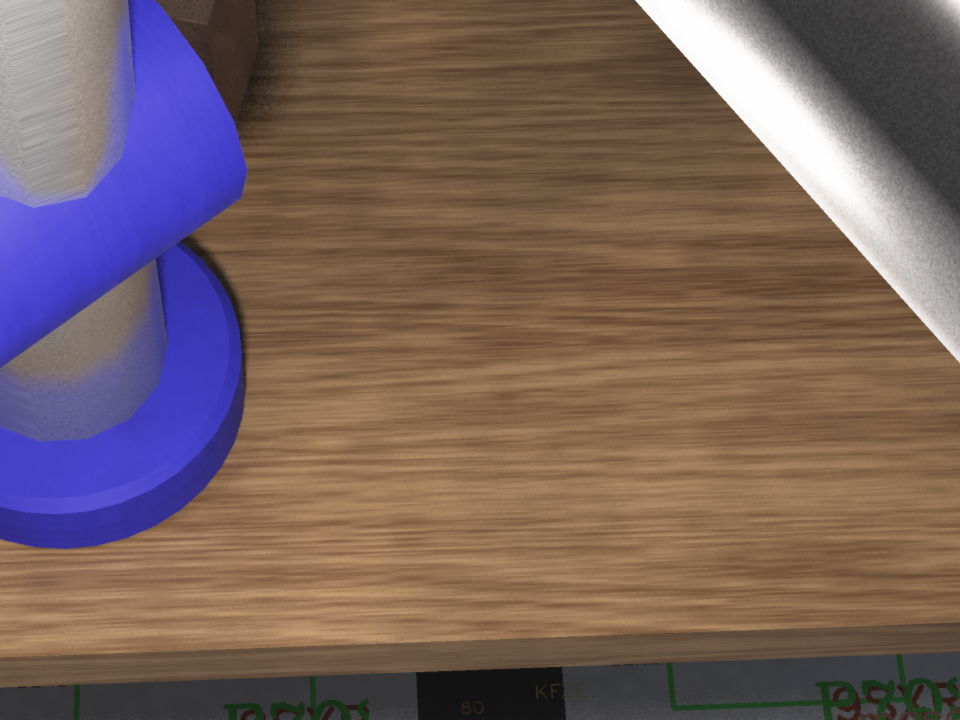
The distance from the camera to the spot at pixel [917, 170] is 327 millimetres.
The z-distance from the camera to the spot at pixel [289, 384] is 959 millimetres.
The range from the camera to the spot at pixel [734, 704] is 1572 millimetres.
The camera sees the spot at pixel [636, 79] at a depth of 1035 millimetres.
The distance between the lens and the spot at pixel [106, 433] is 907 millimetres.
